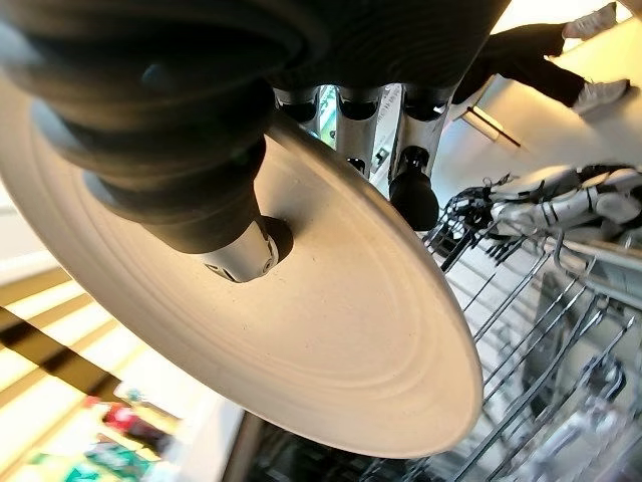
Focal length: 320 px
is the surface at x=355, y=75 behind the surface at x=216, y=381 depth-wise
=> no
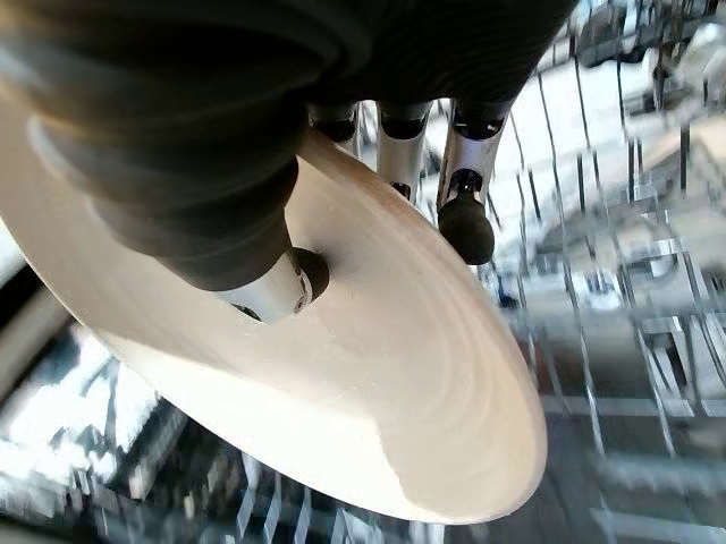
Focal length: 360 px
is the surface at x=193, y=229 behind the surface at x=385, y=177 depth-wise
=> no
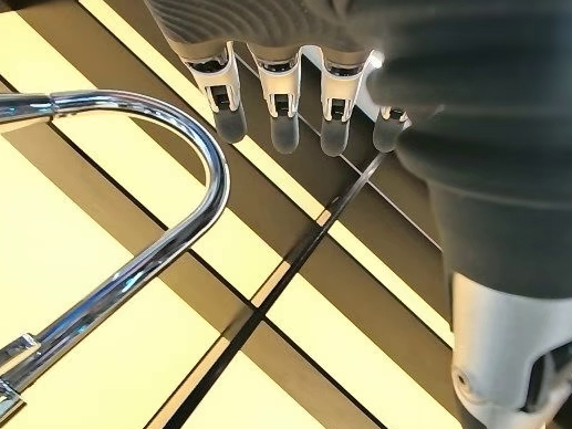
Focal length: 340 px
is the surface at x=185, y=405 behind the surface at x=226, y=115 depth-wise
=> yes
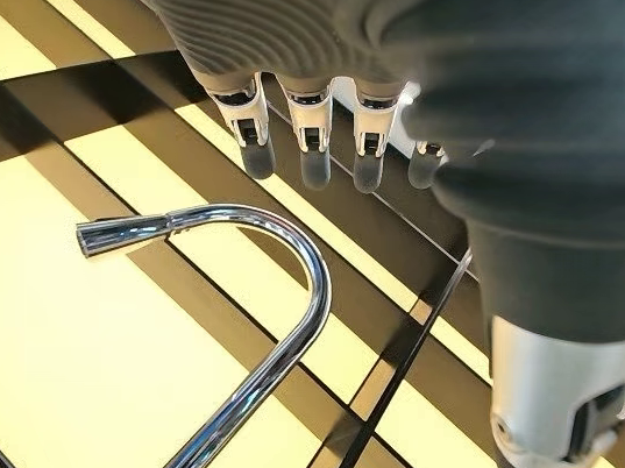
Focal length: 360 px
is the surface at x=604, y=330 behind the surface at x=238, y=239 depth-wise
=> no
